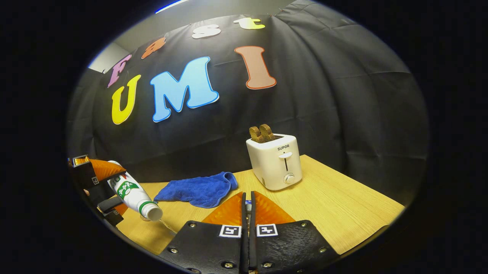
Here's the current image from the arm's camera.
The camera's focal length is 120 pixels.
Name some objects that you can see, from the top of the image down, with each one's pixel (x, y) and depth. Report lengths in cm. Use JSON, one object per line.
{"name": "blue letter M", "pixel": [194, 78], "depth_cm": 48.5}
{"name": "white toaster", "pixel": [276, 163], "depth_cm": 31.5}
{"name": "blue towel", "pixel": [205, 192], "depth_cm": 37.7}

